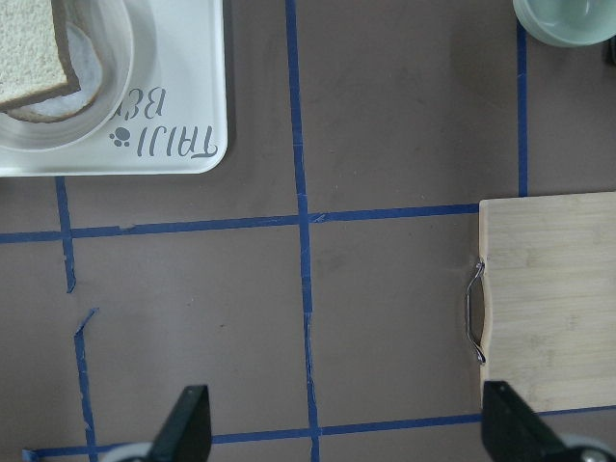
Input: depth of the spot at (453, 259)
Output: 48.2 centimeters or so.
Input: Given 20 centimeters, is the spot at (500, 35) nearer the camera than that? Write 1 for yes and 0 for no.
Output: 0
Input: If I drew a straight line from the spot at (6, 352) to the spot at (453, 259), how long would it be?
Output: My estimate is 48.3 centimeters.
Input: Could you check if the spot at (255, 86) is closer to the camera than 21 centimeters? Write 1 for yes and 0 for no.
Output: 0
Input: Depth to the spot at (468, 375), please.
Output: 49.6 centimeters from the camera.
Input: How distant is the spot at (255, 86) from the spot at (503, 326)?
Output: roughly 36.0 centimeters
